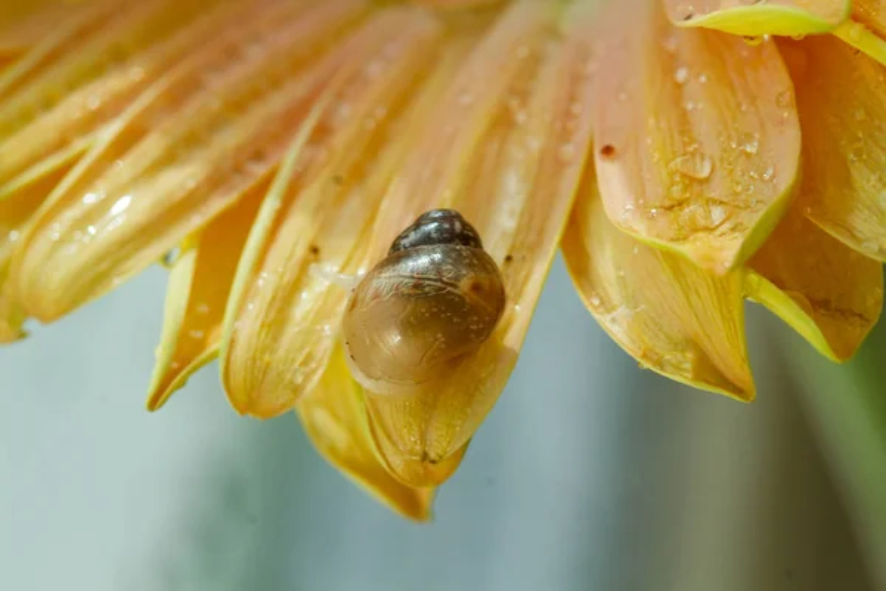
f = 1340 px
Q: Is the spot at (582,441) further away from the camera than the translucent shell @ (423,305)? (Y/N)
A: Y
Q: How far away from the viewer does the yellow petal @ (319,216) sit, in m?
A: 0.063
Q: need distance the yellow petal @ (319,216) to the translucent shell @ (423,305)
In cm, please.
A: 0.8
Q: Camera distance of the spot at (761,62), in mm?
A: 58
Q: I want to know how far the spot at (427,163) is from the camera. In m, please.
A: 0.065
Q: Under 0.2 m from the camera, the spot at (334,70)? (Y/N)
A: Y
